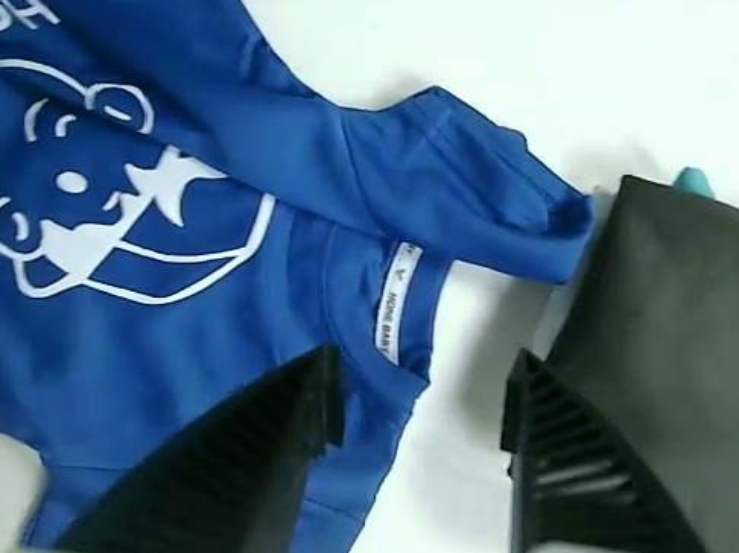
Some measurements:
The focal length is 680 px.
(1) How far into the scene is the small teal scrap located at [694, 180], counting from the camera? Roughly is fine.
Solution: 0.30 metres
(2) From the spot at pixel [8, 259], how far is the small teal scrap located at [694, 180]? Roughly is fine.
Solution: 0.30 metres
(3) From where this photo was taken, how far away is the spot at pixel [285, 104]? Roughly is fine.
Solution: 0.30 metres
